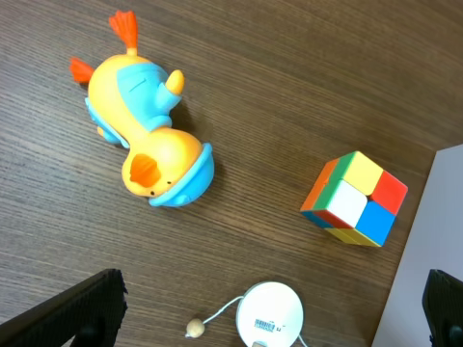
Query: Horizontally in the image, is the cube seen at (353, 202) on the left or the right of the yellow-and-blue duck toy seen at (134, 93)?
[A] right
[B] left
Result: A
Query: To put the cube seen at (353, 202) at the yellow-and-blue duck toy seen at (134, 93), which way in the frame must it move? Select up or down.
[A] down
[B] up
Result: B
